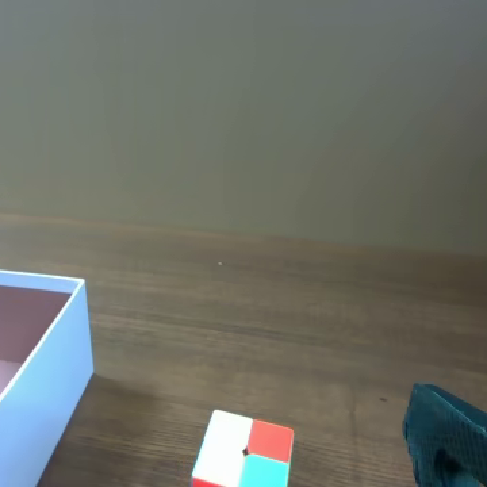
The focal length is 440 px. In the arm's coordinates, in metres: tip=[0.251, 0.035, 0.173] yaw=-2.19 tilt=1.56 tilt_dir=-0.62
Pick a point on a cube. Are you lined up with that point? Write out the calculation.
Cube: at (244, 451)
Where the gripper would land if lowered vertically: below the picture
Error right in the picture ≈ 0.034 m
Error up in the picture ≈ 0.104 m
Picture right, in the arm's axes = (cos(yaw), sin(yaw)) = (cos(-2.19), sin(-2.19)) = (-0.580, -0.814)
Picture up, in the arm's axes = (-sin(yaw), cos(yaw)) = (0.814, -0.580)
Move = error right · picture right + error up · picture up = 0.034 · (-0.580, -0.814) + 0.104 · (0.814, -0.580) = (0.065, -0.088) m
Target = tip + move = (0.251, 0.035) + (0.065, -0.088) = (0.316, -0.053) m
Distance to move = √(0.065² + (-0.088)²) = 0.109 m
Lined up (within 0.02 m)? 0.109 ≥ 0.02, so no
